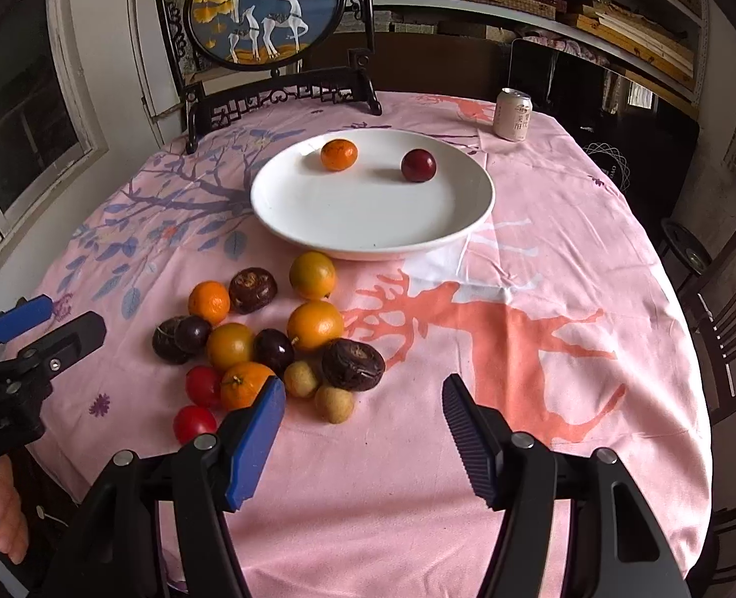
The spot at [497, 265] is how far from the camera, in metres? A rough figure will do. 0.26m.
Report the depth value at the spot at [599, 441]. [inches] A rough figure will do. 6in.
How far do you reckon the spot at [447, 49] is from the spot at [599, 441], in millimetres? 1275mm.
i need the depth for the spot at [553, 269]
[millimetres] 258mm.
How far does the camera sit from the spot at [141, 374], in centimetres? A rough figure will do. 20cm.
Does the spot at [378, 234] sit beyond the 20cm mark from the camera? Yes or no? Yes.
